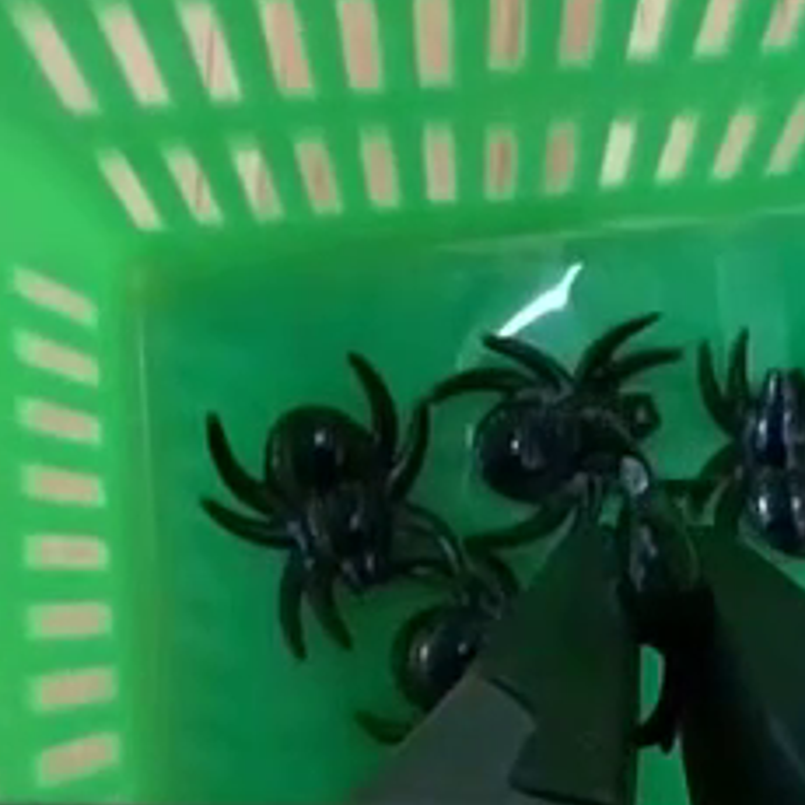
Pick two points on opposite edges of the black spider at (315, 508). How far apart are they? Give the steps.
True size ≈ 2.3 cm
Endpoints: (255, 545), (426, 441)
Size in the image = √((426 - 255)² + (545 - 441)²) = 200 px
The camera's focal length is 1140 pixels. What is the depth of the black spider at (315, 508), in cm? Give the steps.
Distance = focal length × true size / size in the image = 1140 × 2.3 / 200 = 13.1 cm
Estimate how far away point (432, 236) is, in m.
0.141
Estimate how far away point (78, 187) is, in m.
0.121
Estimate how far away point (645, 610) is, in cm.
8.8
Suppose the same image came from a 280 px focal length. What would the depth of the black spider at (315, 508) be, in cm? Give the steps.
Distance = focal length × true size / size in the image = 280 × 2.3 / 200 = 3.2 cm
